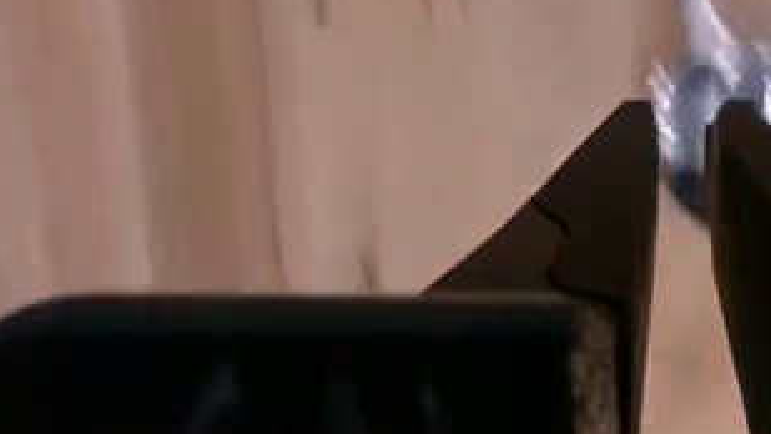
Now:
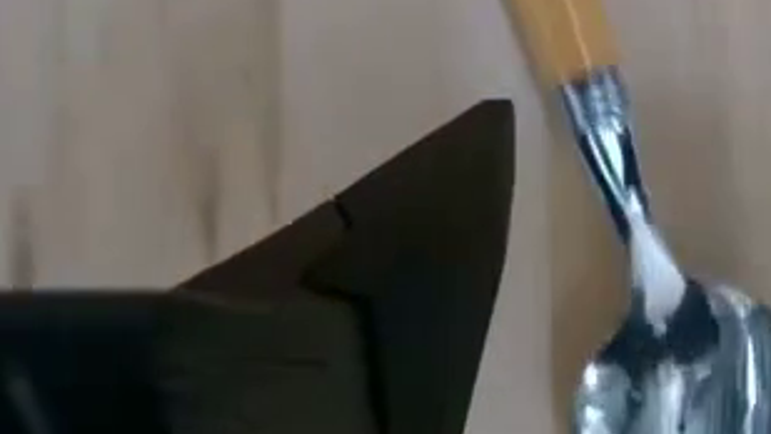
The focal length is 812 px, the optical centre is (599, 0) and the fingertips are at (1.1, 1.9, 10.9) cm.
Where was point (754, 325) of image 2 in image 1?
out of view
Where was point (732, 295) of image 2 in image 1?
[762, 49]
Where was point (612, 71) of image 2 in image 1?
out of view
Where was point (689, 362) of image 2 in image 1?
[724, 85]
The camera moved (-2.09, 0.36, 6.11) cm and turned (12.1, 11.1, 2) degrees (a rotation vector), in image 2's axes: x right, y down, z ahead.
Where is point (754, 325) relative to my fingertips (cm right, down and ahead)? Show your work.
Match in image 1: out of view, so can't triangulate
Estimated depth ≈ 13.9 cm
Right of the camera = (x − centre x) × depth / focal length = (754 − 599) × 13.9 / 812 = 2.7 cm
Down from the camera = (y − centre y) × depth / focal length = (325 − 0) × 13.9 / 812 = 5.6 cm
From the fingertips = (right, down, depth) − fingertips = (2.7, 5.6, 13.9) − (1.1, 1.9, 10.9) = (1.6, 3.7, 3.0) cm
Would the fingertips close on that exact spot? no
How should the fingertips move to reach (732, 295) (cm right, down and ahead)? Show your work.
Match in image 1: (762, 49)
Lens distortion: small
With the camera's turn undone = (762, 49) rotated by (-12.1, -11.1, -2) degrees = (610, 221)
Shift in x = 610 − 732 = -122 px
Pixels from centre = 610 − 599 = 11 px
Depth = (focal length × move right − pixels from centre × move ahead) / shift = (812 × (-2.09) − 11 × 6.11) / (-122) = (-1697.08 − 67.21) / (-122) = -1764.29 / (-122) = 14.5 cm
Right of the camera = (x − centre x) × depth / focal length = (732 − 599) × 14.5 / 812 = 2.4 cm
Down from the camera = (y − centre y) × depth / focal length = (295 − 0) × 14.5 / 812 = 5.3 cm
From the fingertips = (right, down, depth) − fingertips = (2.4, 5.3, 14.5) − (1.1, 1.9, 10.9) = (1.3, 3.4, 3.6) cm
Would the fingertips close on that exact spot? no
